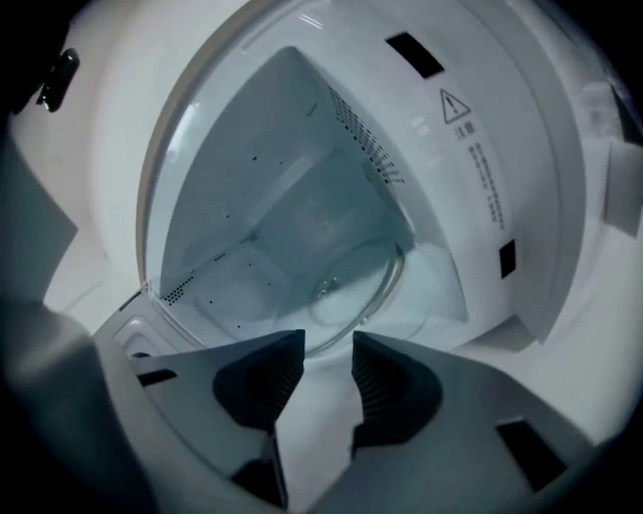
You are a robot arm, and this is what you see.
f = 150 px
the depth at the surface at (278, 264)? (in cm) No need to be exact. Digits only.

36

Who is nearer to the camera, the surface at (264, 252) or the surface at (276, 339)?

surface at (276, 339)

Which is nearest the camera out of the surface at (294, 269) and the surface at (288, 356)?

surface at (288, 356)

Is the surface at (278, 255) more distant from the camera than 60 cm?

no

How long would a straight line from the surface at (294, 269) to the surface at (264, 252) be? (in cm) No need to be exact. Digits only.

8

